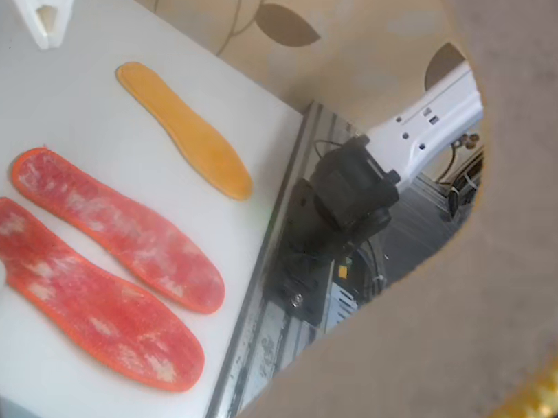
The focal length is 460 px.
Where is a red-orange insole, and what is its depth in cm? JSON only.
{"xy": [138, 236], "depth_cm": 46.6}
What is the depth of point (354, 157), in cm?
46.9
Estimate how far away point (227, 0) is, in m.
0.78
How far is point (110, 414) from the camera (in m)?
0.36
